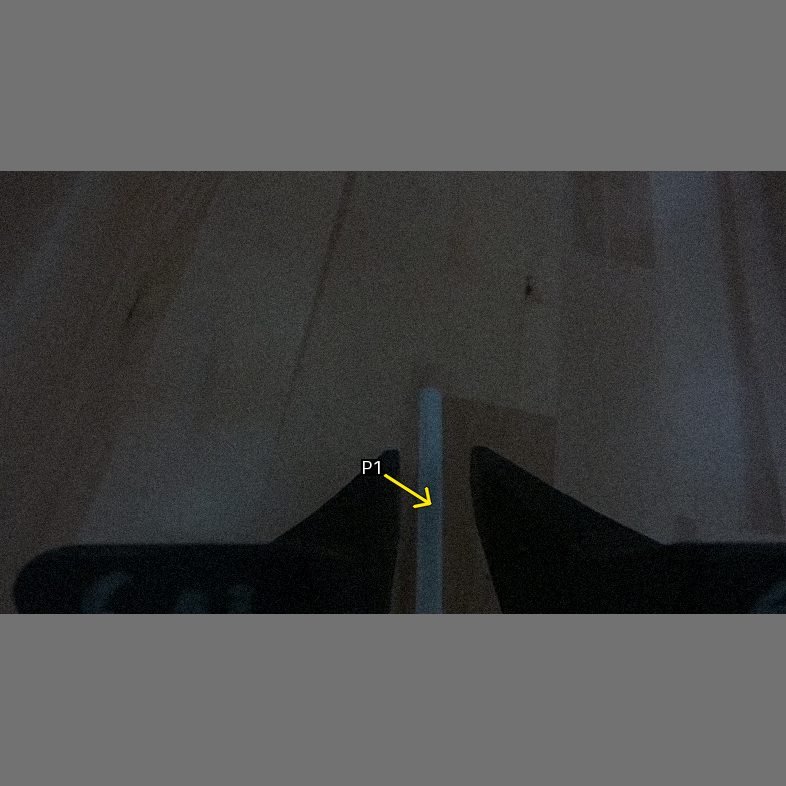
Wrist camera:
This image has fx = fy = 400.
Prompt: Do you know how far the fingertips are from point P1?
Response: 1.5 cm

